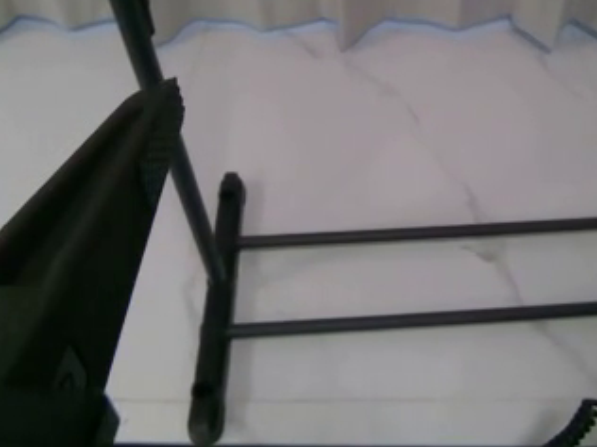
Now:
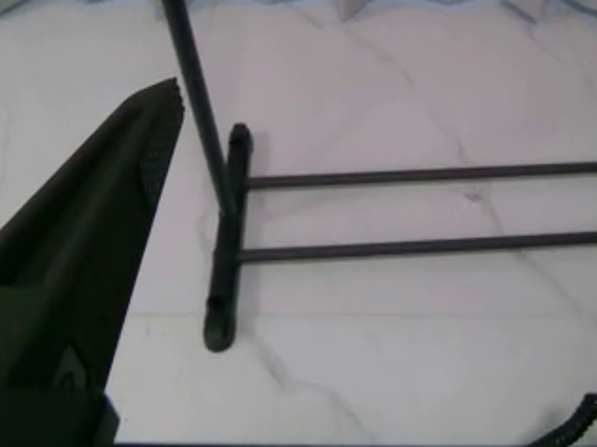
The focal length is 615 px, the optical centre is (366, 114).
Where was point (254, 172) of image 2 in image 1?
[246, 230]
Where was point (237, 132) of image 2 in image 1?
[228, 183]
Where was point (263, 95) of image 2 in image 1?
[255, 138]
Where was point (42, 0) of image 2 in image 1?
[22, 28]
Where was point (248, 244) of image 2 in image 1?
[239, 316]
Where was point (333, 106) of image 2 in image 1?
[332, 149]
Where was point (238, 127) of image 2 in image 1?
[230, 176]
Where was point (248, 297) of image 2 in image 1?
[239, 379]
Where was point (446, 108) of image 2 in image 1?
[455, 151]
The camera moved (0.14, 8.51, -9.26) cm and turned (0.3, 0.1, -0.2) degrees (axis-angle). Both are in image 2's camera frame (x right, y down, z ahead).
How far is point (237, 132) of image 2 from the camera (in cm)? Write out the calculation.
In image 1: (228, 183)
Lens distortion: small
Corrected for the turn = (228, 183) rotated by (-0.3, -0.1, 0.2) degrees = (227, 186)
Shift in y = 186 - 132 = 54 px
Pixels from centre = 186 - 114 = 72 px
Depth = (focal length · move down - pixels from centre · move ahead) / shift = (615 · 8.51 - 72 · (-9.26)) / 54 = (5233.65 - (-666.72)) / 54 = 5900.37 / 54 = 109.3 cm
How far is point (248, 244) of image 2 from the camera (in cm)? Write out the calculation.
In image 1: (239, 316)
Lens distortion: small
Corrected for the turn = (239, 316) rotated by (-0.3, -0.1, 0.2) degrees = (237, 319)
Shift in y = 319 - 244 = 75 px
Pixels from centre = 319 - 114 = 205 px
Depth = (focal length · move down - pixels from centre · move ahead) / shift = (615 · 8.51 - 205 · (-9.26)) / 75 = (5233.65 - (-1898.3)) / 75 = 7131.95 / 75 = 95.1 cm
